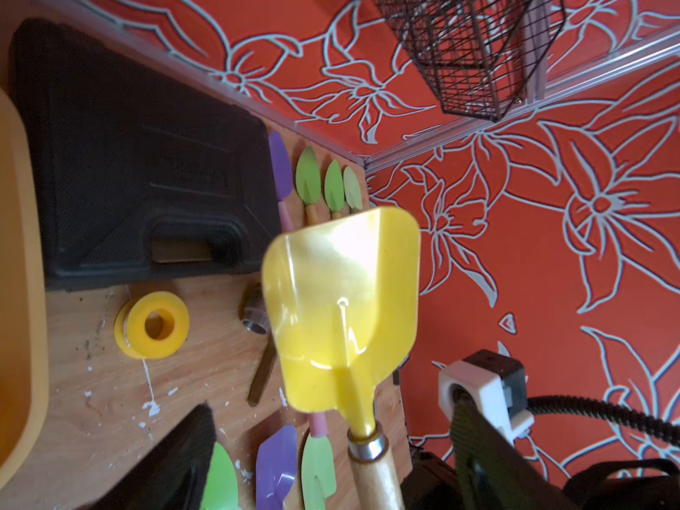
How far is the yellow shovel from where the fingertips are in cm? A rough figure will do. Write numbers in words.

Six centimetres.

